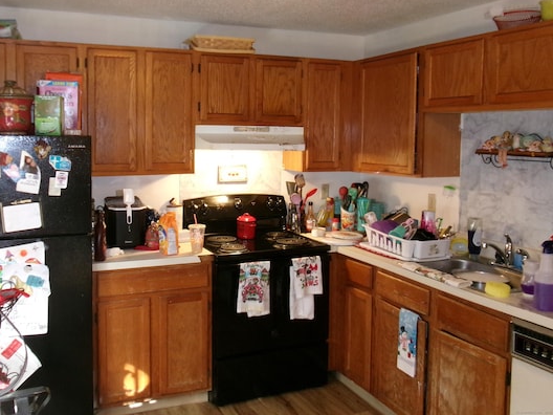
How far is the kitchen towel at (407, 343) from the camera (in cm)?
260.7
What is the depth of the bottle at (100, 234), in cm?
268.8
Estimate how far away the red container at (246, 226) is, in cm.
331.1
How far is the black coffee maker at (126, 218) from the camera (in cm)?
290.2
